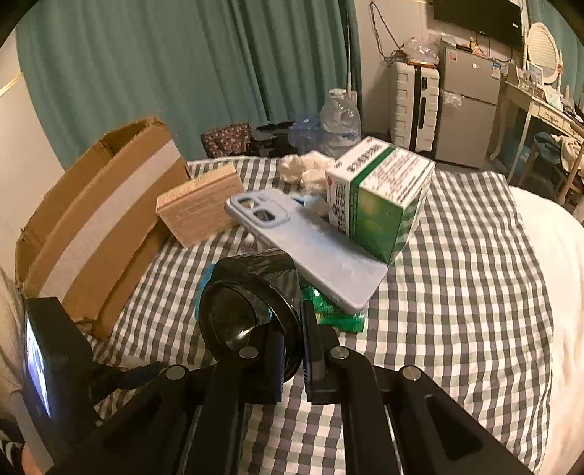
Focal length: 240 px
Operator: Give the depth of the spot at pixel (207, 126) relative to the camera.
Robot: 1441 millimetres
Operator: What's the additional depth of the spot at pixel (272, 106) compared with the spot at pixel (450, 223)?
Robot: 1569 millimetres
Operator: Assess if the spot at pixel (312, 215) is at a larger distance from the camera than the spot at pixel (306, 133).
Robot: Nope
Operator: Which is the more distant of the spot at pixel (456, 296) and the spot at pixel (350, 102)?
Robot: The spot at pixel (350, 102)
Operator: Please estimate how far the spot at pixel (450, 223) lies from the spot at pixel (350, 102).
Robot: 1242 millimetres
